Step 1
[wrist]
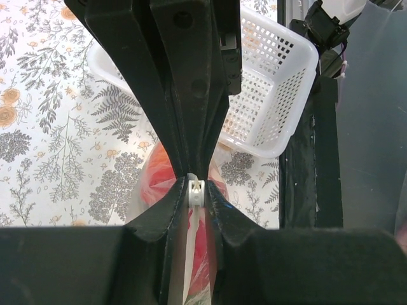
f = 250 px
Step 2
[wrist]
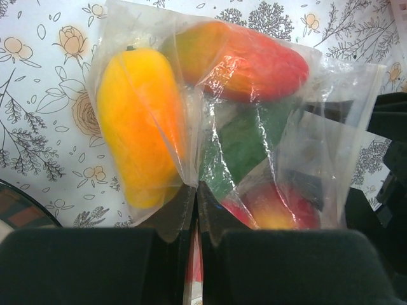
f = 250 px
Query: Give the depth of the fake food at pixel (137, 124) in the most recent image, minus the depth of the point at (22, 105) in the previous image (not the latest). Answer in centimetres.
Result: -29.0 cm
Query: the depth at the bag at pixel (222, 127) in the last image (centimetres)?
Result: 20.1 cm
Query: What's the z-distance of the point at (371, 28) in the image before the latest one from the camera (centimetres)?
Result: 65.5 cm
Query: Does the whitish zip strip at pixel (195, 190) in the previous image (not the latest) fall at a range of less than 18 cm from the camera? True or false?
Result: true
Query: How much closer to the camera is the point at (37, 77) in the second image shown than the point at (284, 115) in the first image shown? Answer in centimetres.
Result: 24.9 cm
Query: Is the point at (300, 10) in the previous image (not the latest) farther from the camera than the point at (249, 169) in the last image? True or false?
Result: true
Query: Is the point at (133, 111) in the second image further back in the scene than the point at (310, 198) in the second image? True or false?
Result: false
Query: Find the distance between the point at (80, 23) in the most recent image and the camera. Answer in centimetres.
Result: 18.2 cm
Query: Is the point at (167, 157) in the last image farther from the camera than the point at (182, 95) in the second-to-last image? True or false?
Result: true
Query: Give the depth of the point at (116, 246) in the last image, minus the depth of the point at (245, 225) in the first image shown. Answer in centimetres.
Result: -4.8 cm
